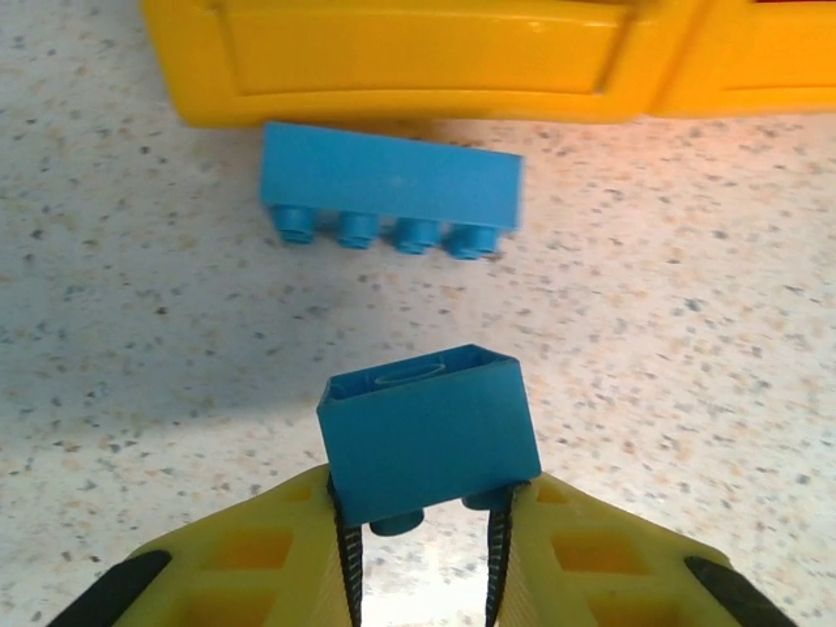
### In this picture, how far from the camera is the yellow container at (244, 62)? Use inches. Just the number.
4.2

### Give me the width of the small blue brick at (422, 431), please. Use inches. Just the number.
1.3

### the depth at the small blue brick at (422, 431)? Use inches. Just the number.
3.2

